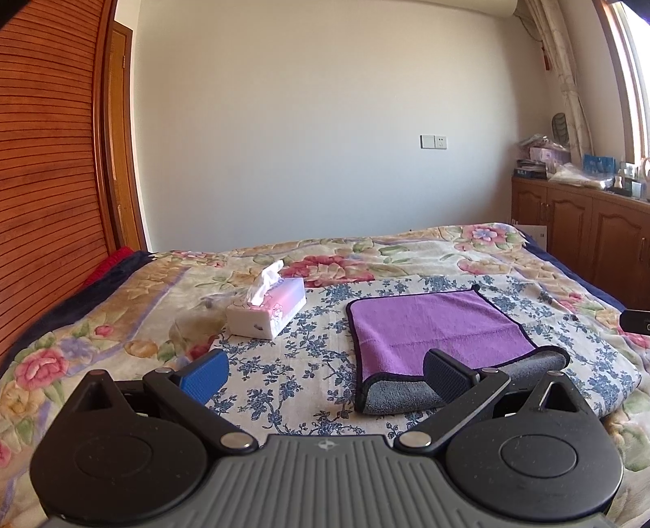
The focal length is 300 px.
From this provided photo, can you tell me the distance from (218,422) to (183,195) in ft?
5.82

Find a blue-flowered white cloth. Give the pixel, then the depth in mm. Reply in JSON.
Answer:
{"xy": [293, 366], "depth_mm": 379}

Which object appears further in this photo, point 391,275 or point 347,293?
point 391,275

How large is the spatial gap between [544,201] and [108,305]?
6.005ft

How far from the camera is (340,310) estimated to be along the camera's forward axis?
1.713 ft

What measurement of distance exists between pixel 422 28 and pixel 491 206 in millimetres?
1159

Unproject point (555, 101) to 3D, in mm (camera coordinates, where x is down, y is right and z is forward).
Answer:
(-1142, 1447, 1248)

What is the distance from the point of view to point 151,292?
24.52 inches

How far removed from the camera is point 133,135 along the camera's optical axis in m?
1.38

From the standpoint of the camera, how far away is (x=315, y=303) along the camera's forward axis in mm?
562

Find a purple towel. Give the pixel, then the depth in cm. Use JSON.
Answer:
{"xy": [437, 331], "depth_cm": 41.7}

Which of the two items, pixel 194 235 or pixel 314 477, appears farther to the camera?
pixel 194 235

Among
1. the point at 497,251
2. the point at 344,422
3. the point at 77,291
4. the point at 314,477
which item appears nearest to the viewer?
the point at 314,477

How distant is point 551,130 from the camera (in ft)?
4.55

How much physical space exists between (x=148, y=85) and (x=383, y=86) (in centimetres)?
137.7

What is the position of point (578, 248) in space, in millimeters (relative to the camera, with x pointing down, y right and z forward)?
(-150, 1147, 1028)

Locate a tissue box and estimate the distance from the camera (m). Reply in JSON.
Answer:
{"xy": [266, 311], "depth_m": 0.430}

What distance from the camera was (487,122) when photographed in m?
1.41

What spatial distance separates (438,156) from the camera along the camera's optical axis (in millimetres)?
1501

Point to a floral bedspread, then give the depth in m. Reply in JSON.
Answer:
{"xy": [406, 252], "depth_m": 0.869}

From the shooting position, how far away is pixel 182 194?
1552mm
